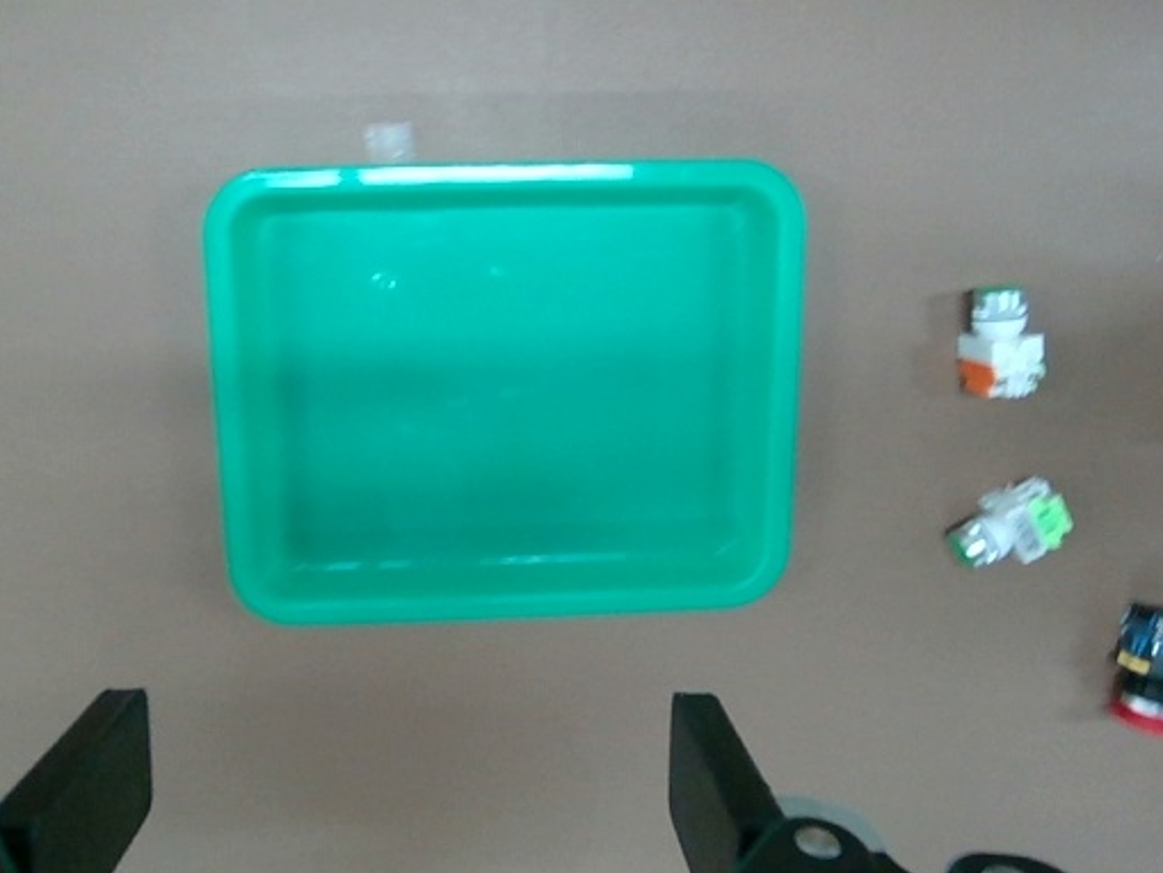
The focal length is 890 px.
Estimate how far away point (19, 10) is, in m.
0.479
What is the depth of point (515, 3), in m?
0.490
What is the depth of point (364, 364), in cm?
52.2
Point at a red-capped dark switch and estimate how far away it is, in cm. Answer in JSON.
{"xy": [1150, 661], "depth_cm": 56.1}
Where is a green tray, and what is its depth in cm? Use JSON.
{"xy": [510, 389], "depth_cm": 52.8}
